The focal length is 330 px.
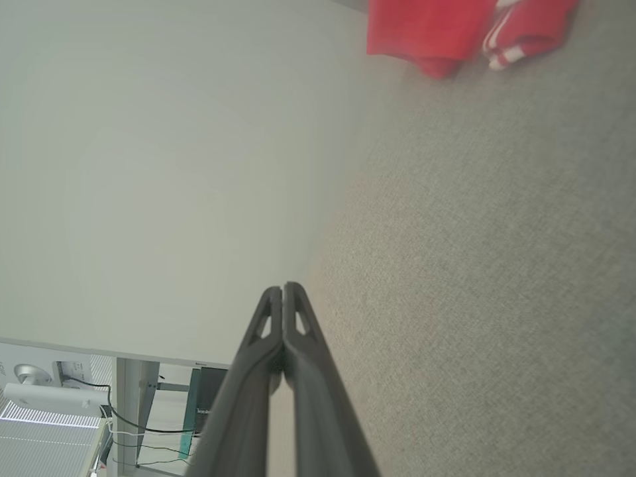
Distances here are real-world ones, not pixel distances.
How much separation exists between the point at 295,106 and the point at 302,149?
0.085 metres

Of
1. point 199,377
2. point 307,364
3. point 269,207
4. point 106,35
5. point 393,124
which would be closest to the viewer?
point 307,364

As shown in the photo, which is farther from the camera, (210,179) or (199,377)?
(199,377)

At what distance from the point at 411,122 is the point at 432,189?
8.1 cm

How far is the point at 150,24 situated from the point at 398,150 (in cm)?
54.9

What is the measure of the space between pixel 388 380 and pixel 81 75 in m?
0.726

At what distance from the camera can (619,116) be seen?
138 mm

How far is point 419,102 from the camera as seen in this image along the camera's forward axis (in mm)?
282

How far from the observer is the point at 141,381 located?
1137 mm

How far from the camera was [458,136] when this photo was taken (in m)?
0.223

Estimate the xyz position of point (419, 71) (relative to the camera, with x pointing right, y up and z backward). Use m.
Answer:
(0.084, 0.140, -0.297)

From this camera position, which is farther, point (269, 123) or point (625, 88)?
point (269, 123)

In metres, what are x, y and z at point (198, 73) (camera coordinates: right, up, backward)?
(-0.226, 0.311, -0.620)

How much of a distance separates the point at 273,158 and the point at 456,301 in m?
0.596

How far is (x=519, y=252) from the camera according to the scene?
0.163m

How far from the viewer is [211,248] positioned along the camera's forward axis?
2.604 feet

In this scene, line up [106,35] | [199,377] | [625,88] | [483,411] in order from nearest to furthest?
[625,88], [483,411], [106,35], [199,377]

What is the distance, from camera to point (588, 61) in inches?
6.10

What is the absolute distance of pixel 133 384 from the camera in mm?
1059

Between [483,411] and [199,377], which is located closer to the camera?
[483,411]

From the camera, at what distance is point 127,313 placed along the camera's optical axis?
32.95 inches

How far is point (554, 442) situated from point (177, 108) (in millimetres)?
714

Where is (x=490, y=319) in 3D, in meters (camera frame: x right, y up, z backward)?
(0.084, -0.040, -0.168)
